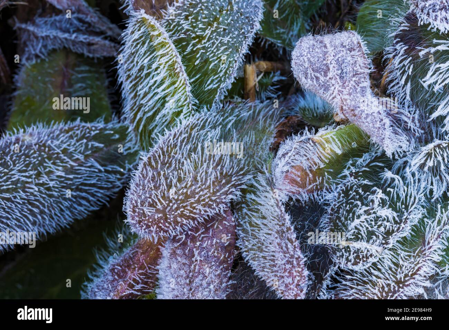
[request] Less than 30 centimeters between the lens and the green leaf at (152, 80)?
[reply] yep
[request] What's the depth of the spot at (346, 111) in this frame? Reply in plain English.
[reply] Maybe 10.8 centimeters.
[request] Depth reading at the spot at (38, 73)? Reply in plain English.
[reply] It's about 14.4 centimeters away.
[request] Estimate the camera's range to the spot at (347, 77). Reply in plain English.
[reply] Its depth is about 10.6 centimeters.
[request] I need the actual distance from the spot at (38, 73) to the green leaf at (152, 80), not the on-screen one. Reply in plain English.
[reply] roughly 4.0 centimeters
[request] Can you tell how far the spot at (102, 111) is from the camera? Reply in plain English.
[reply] That's 14.4 centimeters.
